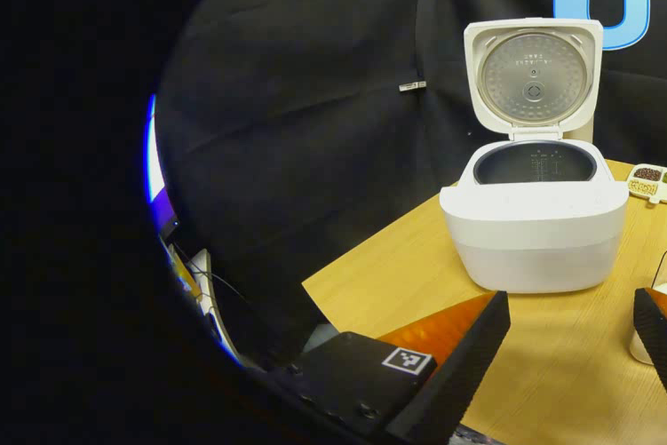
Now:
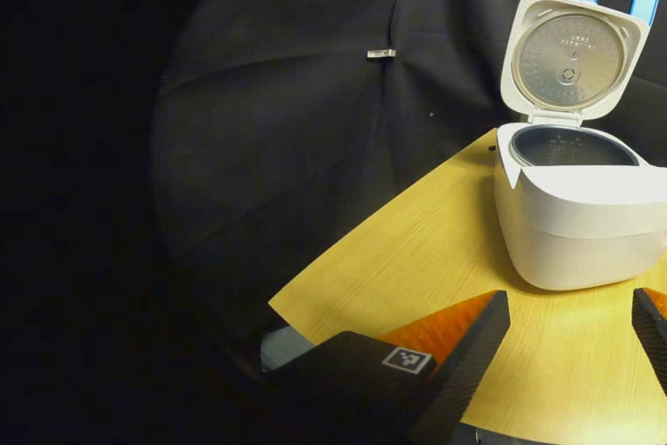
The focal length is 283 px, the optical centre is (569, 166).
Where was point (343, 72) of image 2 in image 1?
[381, 107]
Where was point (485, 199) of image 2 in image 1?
hidden
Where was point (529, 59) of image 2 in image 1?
[493, 84]
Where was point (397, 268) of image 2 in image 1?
[394, 264]
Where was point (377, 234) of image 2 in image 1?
[389, 239]
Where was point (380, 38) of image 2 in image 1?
[410, 72]
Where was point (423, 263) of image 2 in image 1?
[413, 262]
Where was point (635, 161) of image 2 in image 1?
[595, 171]
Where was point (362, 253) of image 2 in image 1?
[375, 253]
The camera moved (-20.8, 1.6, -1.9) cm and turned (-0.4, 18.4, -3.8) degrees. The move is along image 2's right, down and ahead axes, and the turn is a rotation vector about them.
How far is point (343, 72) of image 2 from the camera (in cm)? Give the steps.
In image 1: (381, 107)
Lens distortion: too large to triangulate
Estimated depth ≈ 57.4 cm
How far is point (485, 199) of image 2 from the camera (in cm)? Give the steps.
In image 1: hidden, so can't triangulate
Estimated depth ≈ 51.5 cm
